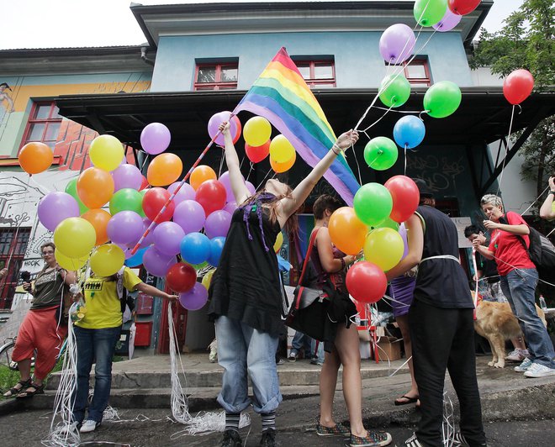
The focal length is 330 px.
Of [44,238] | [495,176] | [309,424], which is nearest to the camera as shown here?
[309,424]

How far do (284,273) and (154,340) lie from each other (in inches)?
118

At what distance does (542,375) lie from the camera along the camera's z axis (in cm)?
303

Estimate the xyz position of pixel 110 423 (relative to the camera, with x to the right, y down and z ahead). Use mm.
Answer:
(-1658, 1983, 3279)

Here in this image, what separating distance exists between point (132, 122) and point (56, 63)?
4.62 meters

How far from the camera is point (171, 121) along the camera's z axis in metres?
7.07

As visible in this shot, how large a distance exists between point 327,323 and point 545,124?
26.6ft

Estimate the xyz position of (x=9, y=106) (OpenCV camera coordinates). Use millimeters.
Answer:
(-7541, -3303, 9297)

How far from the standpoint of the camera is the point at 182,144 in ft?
25.7

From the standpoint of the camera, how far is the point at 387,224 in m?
2.33

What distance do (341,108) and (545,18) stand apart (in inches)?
183

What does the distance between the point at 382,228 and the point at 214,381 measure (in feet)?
11.3

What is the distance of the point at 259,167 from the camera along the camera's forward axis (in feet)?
25.3

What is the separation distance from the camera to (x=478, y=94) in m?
5.86

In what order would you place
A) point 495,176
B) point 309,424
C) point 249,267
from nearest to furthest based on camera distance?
point 249,267 < point 309,424 < point 495,176

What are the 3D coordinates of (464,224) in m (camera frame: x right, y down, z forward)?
(3.98, 0.03, 7.03)

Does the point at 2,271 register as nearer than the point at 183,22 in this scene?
Yes

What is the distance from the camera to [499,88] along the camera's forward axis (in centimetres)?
586

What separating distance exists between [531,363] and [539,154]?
6208 mm

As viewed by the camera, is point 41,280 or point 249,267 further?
point 41,280

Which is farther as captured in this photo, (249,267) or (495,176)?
(495,176)

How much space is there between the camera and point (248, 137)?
3.16 m

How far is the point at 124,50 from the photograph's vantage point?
9039 millimetres
